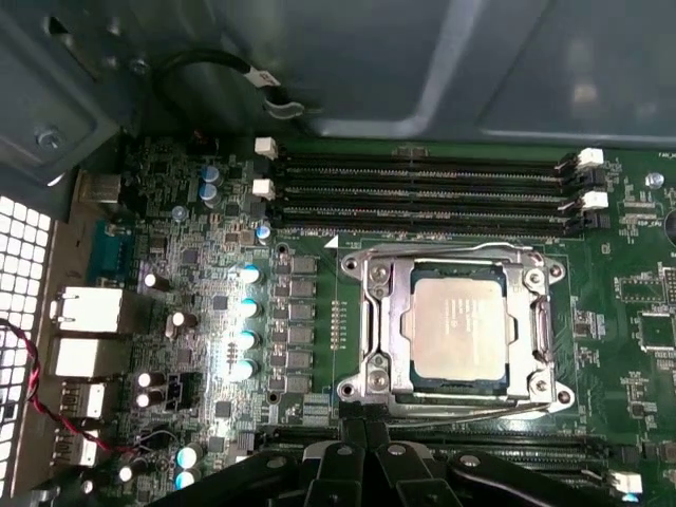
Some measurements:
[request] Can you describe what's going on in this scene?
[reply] A black gripper reaches in over a green computer motherboard inside a metal case. A processor sits in a silver metal socket, with long black memory slots above and below it. Metal ports and a thin red and black cable are visible on the left.
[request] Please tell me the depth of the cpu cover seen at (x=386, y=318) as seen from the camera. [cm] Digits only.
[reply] 18
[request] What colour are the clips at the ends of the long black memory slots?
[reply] White.
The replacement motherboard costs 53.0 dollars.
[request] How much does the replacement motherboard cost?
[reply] The replacement motherboard costs 53.0 dollars.
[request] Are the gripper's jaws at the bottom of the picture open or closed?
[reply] They look closed.
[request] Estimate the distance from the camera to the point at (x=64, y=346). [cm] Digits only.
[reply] 16
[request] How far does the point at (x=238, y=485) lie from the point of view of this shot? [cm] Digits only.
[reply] 9
